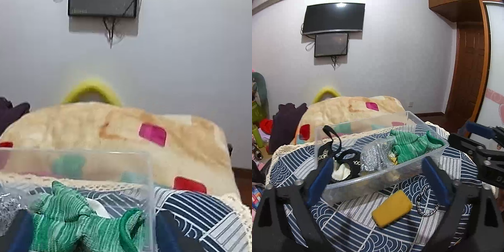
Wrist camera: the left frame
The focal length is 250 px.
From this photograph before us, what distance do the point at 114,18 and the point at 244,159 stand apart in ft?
4.099

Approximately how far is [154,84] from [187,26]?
0.409m

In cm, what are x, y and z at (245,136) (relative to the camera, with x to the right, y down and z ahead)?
(80.5, 5.2, 157.5)

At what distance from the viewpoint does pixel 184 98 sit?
152.8 centimetres

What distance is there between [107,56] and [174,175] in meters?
1.051

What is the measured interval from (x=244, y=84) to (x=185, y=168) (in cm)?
107.8

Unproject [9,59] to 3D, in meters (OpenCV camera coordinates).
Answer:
(-0.754, -0.461, 1.515)

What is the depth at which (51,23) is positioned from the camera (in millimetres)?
1422

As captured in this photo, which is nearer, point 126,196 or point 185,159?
point 126,196

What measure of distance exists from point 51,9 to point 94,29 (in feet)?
0.974

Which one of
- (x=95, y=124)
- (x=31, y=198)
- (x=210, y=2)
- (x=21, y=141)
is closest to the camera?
(x=31, y=198)

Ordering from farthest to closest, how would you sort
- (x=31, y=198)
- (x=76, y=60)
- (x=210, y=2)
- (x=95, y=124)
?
(x=76, y=60), (x=210, y=2), (x=95, y=124), (x=31, y=198)

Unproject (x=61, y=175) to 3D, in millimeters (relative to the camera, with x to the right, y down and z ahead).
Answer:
(-82, 62, 310)

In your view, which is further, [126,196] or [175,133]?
[175,133]

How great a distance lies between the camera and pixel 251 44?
1.365 metres

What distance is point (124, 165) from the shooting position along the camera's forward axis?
0.978 ft

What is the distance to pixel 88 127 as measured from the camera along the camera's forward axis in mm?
744

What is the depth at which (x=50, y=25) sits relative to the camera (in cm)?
142.8

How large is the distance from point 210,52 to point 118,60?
1.812 ft

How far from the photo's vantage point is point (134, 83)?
152.5 centimetres

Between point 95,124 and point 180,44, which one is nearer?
point 95,124

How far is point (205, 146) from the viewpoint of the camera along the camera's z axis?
75.6 cm

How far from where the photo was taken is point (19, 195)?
211 millimetres
